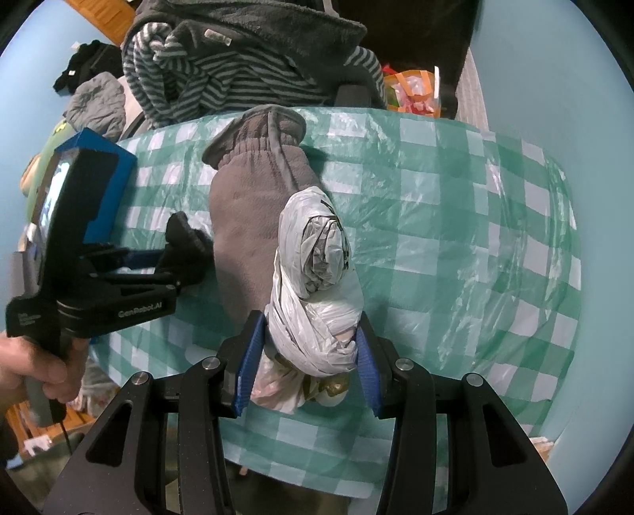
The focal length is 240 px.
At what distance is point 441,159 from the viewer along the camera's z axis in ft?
0.613

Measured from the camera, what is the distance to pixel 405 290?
0.592 ft

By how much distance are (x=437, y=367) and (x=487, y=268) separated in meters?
0.091

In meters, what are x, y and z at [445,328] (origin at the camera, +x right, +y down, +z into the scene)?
(0.110, 0.057, 0.165)

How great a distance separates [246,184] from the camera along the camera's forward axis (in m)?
0.168

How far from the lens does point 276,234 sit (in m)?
0.169

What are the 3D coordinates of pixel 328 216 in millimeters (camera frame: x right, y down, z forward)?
(7, -14, 86)

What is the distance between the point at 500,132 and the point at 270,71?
515mm

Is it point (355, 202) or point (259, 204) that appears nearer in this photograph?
point (259, 204)

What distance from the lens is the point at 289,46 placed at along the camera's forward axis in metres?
0.265

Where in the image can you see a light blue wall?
[554,79]

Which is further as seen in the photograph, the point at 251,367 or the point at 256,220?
the point at 256,220

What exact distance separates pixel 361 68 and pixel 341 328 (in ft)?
1.301

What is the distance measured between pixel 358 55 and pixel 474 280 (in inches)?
14.07

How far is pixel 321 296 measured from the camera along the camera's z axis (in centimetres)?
10.4

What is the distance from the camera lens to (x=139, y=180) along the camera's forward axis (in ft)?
0.922

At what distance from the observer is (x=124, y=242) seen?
270 millimetres

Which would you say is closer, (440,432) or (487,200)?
(440,432)
